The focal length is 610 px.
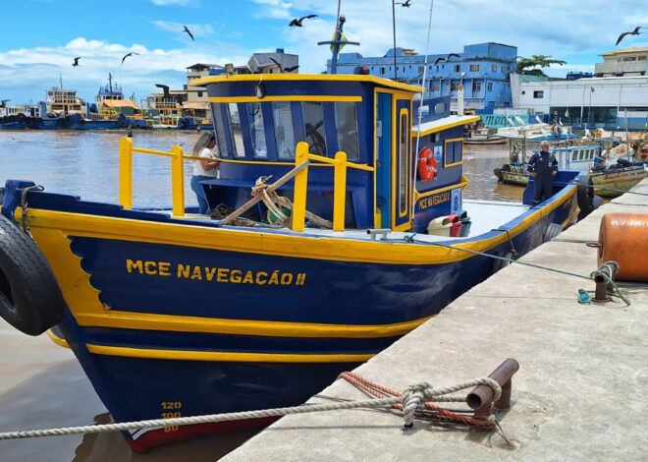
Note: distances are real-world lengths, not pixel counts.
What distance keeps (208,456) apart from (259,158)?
2.95 metres

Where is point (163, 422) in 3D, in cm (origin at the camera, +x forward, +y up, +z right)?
(312, -98, -82)

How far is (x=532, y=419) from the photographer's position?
10.8 ft

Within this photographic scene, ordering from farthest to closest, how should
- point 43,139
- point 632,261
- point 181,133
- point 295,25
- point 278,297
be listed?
point 181,133 → point 43,139 → point 295,25 → point 632,261 → point 278,297

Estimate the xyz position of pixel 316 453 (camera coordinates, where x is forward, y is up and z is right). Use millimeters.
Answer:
(2996, -1095, -36)

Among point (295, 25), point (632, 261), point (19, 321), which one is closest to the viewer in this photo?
point (19, 321)

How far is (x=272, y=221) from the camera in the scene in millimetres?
5957

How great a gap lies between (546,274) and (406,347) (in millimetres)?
2705

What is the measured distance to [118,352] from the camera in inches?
185

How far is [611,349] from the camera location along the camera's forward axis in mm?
4305

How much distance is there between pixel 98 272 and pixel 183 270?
23.5 inches

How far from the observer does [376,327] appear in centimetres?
548

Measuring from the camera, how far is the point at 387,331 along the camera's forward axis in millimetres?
5570

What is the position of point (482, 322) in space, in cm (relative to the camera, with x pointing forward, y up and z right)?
(477, -72, 124)

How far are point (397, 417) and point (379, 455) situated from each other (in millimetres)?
404

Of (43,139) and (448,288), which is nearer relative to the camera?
(448,288)

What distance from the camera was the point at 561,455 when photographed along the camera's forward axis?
2.97 metres

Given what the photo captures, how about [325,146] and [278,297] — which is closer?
[278,297]

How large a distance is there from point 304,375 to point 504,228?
3427mm

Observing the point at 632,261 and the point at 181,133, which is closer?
the point at 632,261

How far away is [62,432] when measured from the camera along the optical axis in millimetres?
3408

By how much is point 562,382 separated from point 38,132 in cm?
7560

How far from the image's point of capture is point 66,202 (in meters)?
4.17
